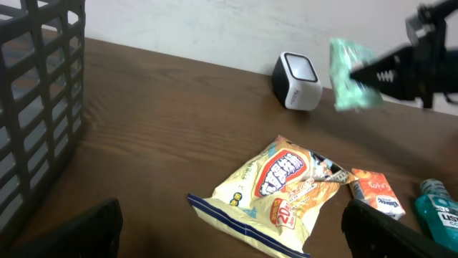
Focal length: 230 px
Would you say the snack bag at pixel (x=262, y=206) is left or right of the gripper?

right

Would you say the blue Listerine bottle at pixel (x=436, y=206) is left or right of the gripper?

right

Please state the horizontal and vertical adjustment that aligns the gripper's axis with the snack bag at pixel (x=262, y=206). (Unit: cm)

Move the gripper 3.6 cm right and 11.5 cm down.

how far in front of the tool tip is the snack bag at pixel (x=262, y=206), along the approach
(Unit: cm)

12.0 cm more.

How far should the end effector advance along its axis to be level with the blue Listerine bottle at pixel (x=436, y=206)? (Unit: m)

0.169 m in the pointing direction.

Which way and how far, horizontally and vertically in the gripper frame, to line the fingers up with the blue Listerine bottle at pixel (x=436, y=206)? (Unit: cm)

Shift 28.6 cm right and 16.4 cm down.

